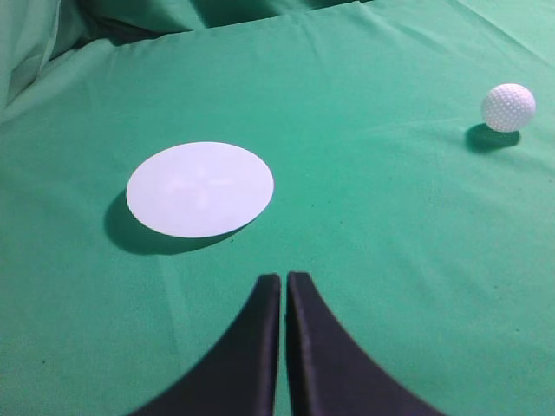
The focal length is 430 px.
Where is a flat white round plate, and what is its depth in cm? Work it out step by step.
Location: (200, 189)
Endpoints: (125, 194), (274, 184)
Size in the image = √((274 − 125)² + (194 − 184)²) = 149 px
Actual size ≈ 11.9 cm
Depth = focal length × actual size ÷ size in the image = 430 × 11.9 ÷ 149 = 34.3 cm
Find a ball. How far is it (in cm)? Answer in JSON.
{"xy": [508, 107], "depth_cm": 34.5}
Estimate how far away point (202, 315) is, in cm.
26.4
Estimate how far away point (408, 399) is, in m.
0.065
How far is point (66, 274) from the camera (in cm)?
30.2
